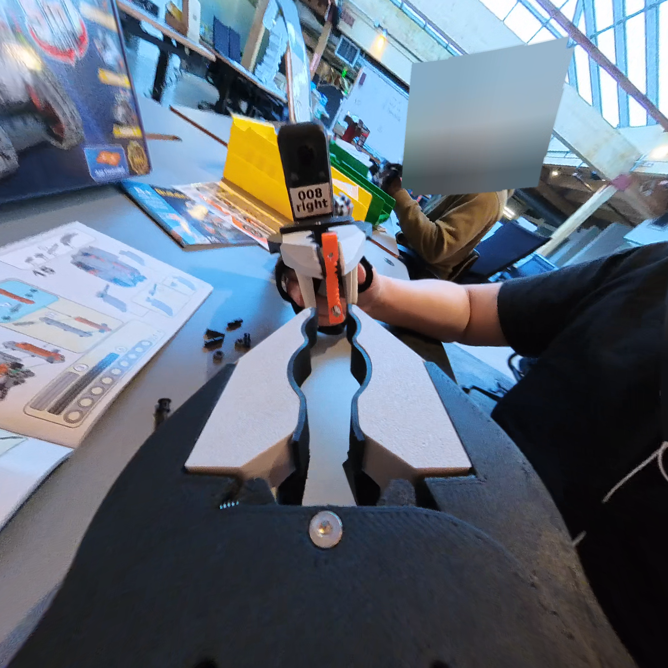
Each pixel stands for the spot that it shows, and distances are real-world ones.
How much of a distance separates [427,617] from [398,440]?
0.107 feet

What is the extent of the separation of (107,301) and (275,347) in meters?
0.19

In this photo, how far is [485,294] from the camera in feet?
1.39

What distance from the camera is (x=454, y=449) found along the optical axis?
0.222 ft

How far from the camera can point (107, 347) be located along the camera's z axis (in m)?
0.18

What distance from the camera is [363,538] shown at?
4.9cm

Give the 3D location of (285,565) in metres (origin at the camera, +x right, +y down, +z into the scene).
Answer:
(-0.008, 0.038, 0.046)

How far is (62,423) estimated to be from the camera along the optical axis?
0.14 metres

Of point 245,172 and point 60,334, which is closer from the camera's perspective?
point 60,334

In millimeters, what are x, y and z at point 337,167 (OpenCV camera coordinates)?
(11, -542, 910)

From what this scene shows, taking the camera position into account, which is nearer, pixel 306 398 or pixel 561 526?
pixel 561 526

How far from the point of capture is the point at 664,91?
4.36 m

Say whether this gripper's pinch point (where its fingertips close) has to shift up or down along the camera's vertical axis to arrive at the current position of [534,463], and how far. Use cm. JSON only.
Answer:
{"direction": "down", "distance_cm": 15.2}

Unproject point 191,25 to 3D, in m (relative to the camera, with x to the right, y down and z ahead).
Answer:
(-1.133, -2.447, 2.224)

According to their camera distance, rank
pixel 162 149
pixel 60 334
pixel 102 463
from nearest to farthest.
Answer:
pixel 102 463, pixel 60 334, pixel 162 149

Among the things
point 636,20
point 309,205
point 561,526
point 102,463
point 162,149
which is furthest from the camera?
point 636,20

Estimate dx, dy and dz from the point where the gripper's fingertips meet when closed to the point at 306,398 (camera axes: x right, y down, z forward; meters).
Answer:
(-0.024, 0.072, 0.099)

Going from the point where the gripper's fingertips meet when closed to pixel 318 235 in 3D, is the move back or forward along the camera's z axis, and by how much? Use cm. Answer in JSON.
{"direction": "forward", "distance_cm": 10.3}

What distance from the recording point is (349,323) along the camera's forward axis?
122 mm

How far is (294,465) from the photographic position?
0.243ft

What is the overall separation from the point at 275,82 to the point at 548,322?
5.90m

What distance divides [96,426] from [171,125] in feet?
2.30

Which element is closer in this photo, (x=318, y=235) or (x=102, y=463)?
(x=102, y=463)

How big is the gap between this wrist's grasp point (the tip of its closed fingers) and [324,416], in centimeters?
12.9

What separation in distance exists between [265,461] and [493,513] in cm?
4.9

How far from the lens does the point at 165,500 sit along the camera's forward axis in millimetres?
58

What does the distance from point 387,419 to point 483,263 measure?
1433 millimetres
